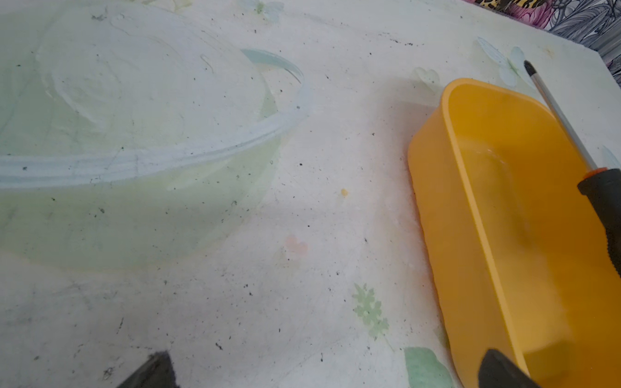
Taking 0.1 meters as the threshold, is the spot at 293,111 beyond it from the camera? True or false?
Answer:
true
